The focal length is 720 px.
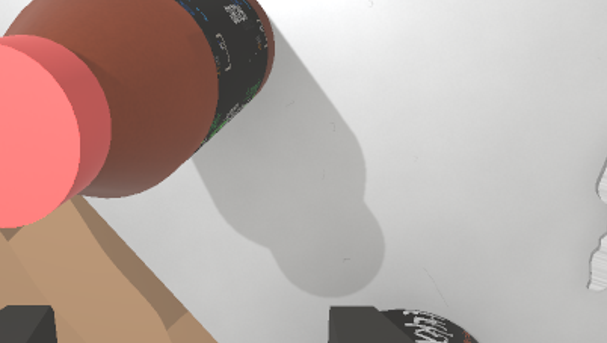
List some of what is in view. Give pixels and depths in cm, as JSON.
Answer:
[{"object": "bottle", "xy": [86, 95], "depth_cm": 11.3}]

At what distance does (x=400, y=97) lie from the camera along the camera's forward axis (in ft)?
0.793

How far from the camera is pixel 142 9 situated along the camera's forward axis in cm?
14.0

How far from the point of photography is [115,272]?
27.4 cm

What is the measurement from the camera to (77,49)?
0.123 metres

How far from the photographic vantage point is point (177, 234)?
264mm
